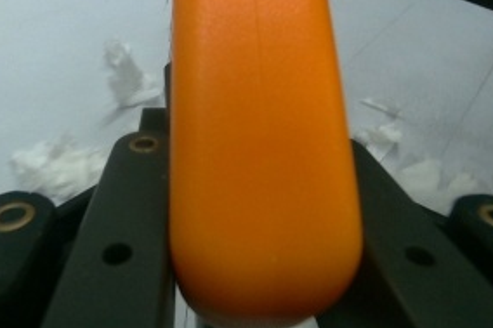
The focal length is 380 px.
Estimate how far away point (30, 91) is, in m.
0.26
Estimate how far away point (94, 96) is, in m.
0.26
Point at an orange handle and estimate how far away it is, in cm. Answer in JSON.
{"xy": [264, 221], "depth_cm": 6.0}
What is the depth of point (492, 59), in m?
0.34
